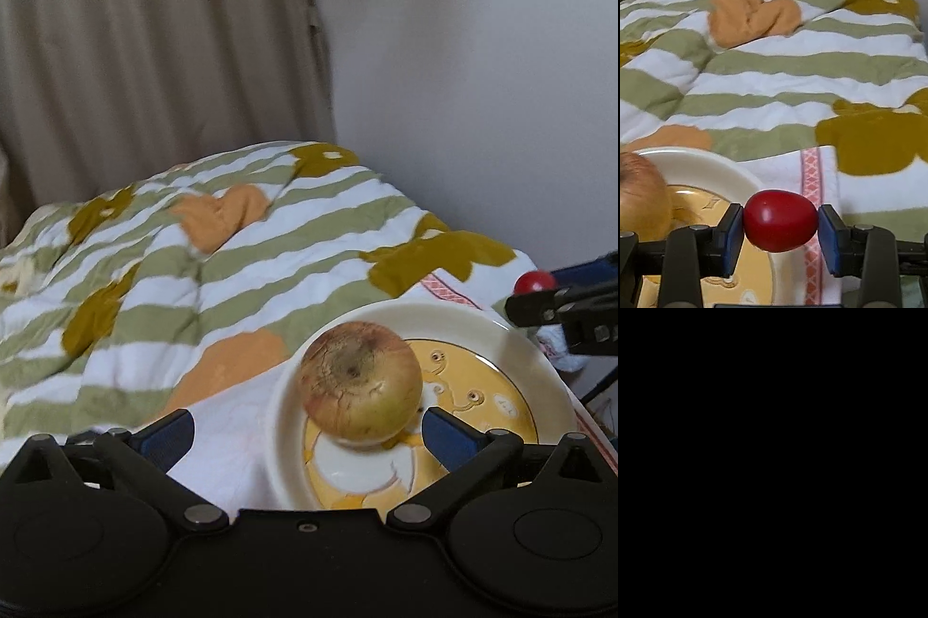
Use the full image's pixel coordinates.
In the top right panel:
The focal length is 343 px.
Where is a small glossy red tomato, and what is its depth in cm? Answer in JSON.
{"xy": [781, 220], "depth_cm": 13.4}
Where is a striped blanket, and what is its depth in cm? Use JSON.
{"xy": [728, 79], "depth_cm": 66.8}
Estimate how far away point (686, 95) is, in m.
0.64
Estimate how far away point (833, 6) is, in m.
0.81
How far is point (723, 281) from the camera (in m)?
0.22
